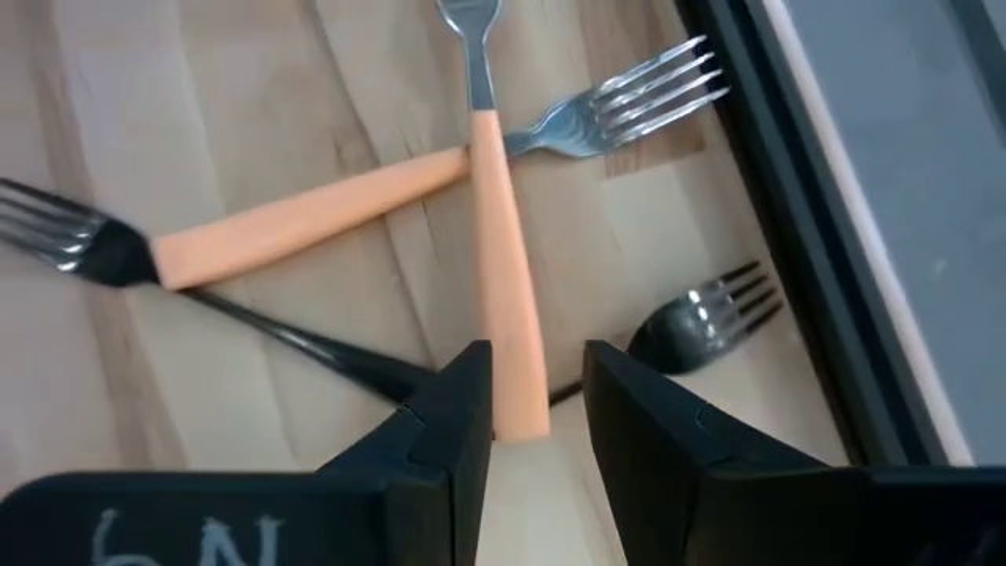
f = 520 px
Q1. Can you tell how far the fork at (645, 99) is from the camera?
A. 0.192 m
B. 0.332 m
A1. A

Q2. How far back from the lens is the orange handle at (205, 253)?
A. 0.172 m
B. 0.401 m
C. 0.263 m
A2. A

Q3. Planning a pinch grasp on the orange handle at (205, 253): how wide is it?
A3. 0.018 m.

